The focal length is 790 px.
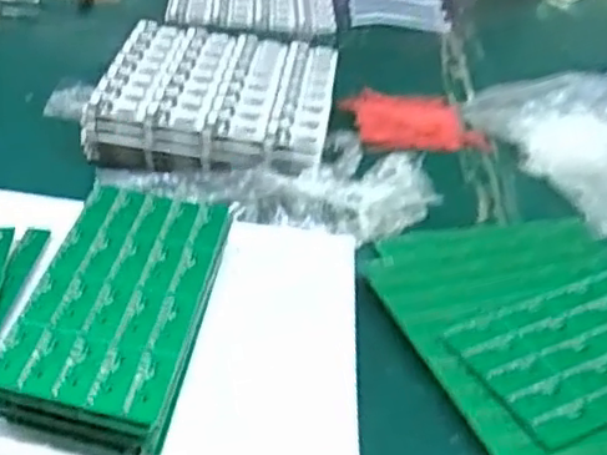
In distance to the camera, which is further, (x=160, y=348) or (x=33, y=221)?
(x=33, y=221)

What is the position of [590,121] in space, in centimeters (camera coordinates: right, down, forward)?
(26.9, -10.4, 81.0)

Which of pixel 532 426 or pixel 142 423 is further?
pixel 532 426

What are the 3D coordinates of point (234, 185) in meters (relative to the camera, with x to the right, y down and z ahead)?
(-0.059, -0.036, 0.668)

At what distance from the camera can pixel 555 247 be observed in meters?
0.69

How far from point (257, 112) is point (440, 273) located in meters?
0.21

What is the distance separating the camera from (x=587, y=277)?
2.138 feet

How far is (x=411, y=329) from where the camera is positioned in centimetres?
58.4

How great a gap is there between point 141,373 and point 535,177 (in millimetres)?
468

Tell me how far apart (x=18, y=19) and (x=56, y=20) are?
0.159 ft

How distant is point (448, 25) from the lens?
1.03 m

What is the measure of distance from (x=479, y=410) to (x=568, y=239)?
0.22 metres

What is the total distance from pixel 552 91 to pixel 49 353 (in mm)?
580

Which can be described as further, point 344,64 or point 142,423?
point 344,64

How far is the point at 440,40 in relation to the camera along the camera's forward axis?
1.02 meters

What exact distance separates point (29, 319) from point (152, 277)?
83mm

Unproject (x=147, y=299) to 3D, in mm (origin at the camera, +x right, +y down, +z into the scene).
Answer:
(-97, 45, 489)

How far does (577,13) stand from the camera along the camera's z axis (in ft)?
3.68

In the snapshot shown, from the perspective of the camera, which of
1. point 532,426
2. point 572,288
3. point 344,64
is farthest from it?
point 344,64

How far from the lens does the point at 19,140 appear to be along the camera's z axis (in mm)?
962

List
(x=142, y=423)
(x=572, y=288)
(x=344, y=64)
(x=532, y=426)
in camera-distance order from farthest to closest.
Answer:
(x=344, y=64)
(x=572, y=288)
(x=532, y=426)
(x=142, y=423)

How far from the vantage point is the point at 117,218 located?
542 millimetres

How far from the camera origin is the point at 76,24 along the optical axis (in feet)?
3.14
